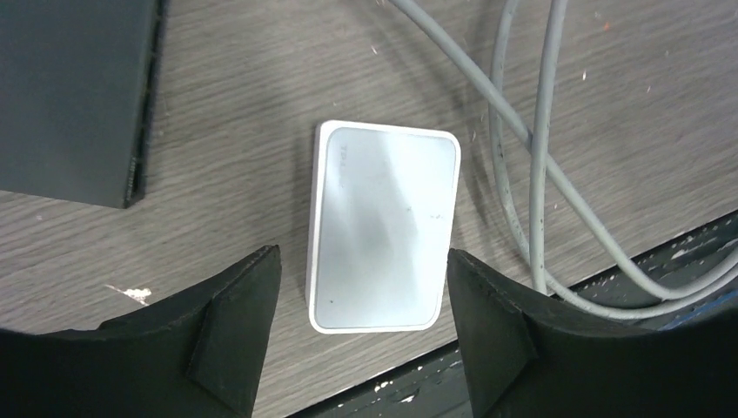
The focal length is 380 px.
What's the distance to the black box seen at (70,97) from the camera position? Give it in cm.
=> Estimated at 13.8 cm.
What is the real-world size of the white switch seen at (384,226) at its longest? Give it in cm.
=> around 10.2 cm
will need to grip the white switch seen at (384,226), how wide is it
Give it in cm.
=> I'd estimate 7.1 cm.
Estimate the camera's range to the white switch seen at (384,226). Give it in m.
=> It's 0.181 m away.
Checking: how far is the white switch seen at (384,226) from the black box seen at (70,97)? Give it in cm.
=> Somewhere around 13.5 cm.
